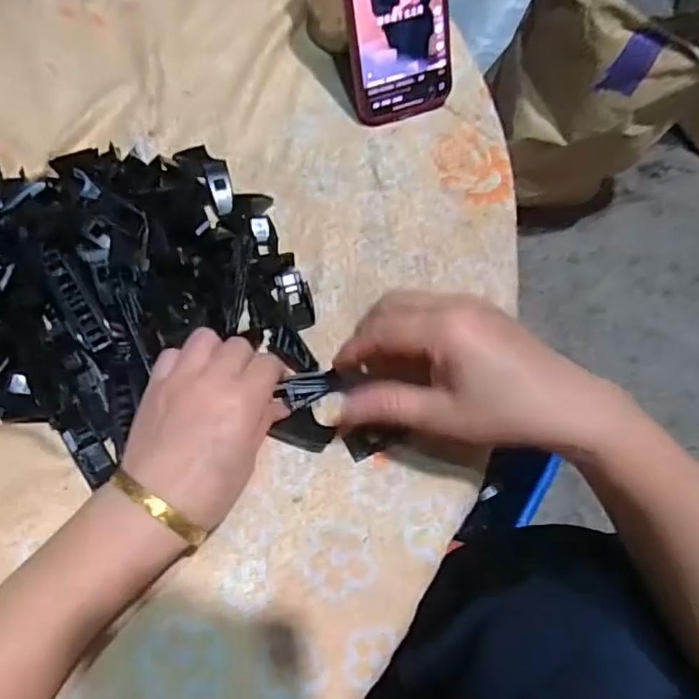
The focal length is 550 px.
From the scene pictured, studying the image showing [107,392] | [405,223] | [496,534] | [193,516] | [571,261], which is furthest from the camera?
[571,261]

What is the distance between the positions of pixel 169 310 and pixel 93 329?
49 millimetres

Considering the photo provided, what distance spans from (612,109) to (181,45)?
736 mm

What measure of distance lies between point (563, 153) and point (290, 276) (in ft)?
3.757

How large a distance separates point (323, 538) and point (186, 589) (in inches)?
3.25

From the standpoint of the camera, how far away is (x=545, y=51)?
97.8cm

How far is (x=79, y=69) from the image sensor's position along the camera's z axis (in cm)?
45.9

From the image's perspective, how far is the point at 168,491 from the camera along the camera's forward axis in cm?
25.1

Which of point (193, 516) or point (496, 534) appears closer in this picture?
point (193, 516)

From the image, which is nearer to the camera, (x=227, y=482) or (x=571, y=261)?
(x=227, y=482)

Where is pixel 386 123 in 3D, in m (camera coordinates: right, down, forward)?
(0.023, -0.177, 0.460)

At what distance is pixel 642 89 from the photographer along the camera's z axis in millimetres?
930

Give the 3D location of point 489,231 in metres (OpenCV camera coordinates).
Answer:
(0.094, -0.082, 0.422)

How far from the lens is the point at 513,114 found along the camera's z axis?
1.112 metres

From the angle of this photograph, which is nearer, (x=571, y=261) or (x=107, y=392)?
(x=107, y=392)

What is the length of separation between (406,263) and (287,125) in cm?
15.8

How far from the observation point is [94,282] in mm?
335

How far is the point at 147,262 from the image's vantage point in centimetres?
34.3

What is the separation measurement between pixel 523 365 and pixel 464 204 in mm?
188

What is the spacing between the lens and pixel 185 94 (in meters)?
0.462

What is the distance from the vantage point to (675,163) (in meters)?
1.411

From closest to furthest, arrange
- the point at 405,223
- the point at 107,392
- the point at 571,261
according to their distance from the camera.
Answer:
the point at 107,392, the point at 405,223, the point at 571,261

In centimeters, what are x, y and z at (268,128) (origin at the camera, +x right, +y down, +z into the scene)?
(-7.0, -17.5, 44.9)
